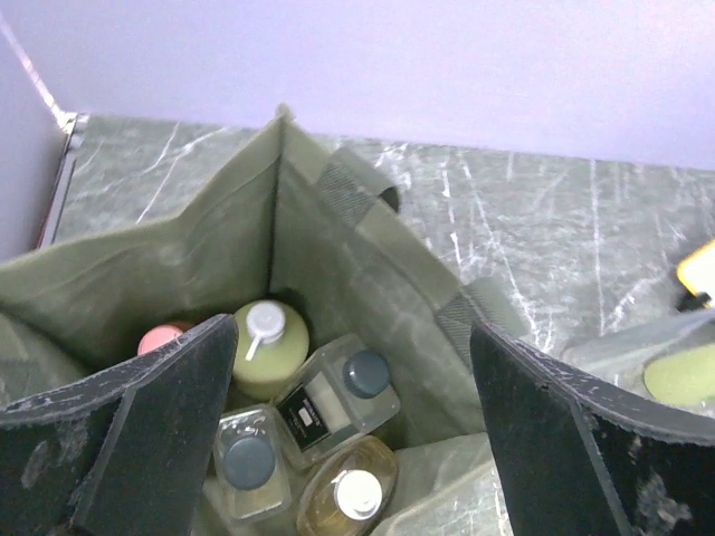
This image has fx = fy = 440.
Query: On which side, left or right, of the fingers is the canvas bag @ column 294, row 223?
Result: left
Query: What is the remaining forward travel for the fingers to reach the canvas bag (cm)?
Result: ~16.5 cm
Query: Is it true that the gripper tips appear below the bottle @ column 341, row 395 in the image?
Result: no
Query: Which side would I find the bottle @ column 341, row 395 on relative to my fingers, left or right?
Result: left
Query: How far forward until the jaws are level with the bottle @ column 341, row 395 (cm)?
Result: ~6.4 cm
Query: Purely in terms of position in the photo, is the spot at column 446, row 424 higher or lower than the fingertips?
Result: lower
